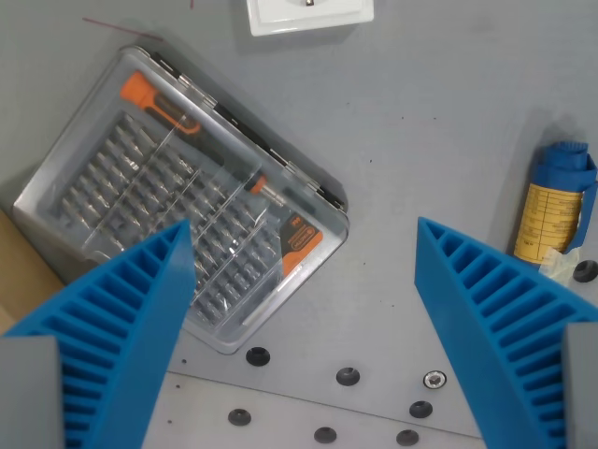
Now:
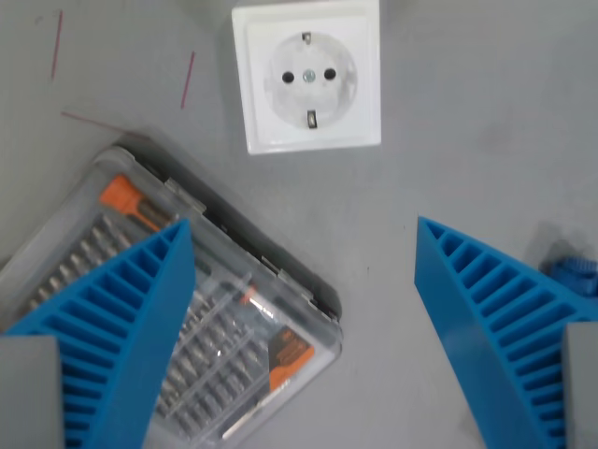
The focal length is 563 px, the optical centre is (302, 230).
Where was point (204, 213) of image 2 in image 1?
[215, 108]
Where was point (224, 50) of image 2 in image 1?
out of view
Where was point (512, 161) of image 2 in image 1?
[502, 46]
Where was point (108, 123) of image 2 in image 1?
[124, 25]
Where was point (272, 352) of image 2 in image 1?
[283, 238]
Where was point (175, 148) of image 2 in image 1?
[186, 46]
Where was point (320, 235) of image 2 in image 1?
[324, 128]
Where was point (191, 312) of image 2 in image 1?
[209, 204]
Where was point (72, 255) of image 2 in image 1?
[98, 153]
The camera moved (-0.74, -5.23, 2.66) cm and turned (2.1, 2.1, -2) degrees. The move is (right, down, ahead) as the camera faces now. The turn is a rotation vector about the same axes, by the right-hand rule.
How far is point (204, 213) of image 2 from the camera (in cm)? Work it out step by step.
In image 1: (215, 108)
Lens distortion: small
With the camera's turn undone = (215, 108) rotated by (-2.1, -2.1, 2) degrees = (198, 125)
Disparity in y = 125 − 213 = -88 px
Pixels from centre = 125 − 230 = -105 px
Depth = (focal length × move down − pixels from centre × move ahead) / disparity = (563 × (-5.23) − (-105) × 2.66) / (-88) = (-2944.49 − (-279.3)) / (-88) = -2665.19 / (-88) = 30.3 cm
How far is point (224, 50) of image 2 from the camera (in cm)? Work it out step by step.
In image 1: out of view, so can't triangulate
Estimated depth ≈ 28.1 cm
